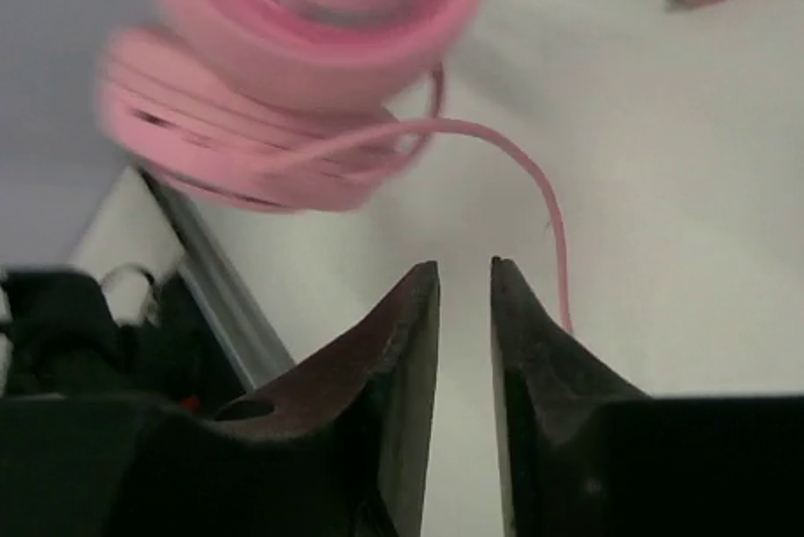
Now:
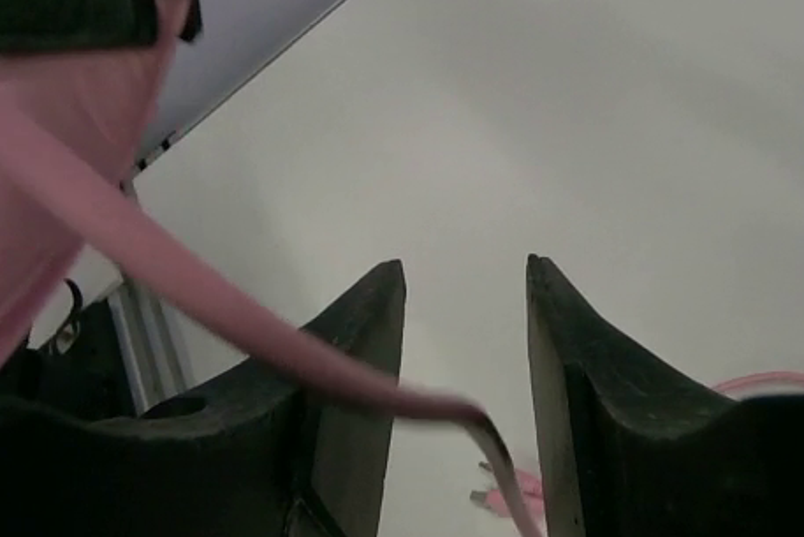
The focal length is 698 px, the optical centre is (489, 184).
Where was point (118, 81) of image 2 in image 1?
moved
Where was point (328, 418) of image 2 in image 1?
on the gripper
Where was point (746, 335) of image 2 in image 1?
[708, 126]
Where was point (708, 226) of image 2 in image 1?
[659, 41]
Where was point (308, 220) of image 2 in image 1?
hidden
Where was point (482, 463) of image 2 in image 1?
hidden
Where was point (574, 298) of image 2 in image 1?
on the gripper
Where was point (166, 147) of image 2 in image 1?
hidden
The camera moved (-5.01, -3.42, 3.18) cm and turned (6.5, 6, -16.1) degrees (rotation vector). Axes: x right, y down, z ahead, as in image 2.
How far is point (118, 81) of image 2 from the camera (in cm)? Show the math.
In image 1: it moved, so can't triangulate
Depth by eye ≈ 16.4 cm
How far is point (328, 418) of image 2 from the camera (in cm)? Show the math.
In image 1: it moves with the camera, so can't triangulate
Depth by eye ≈ 8.0 cm
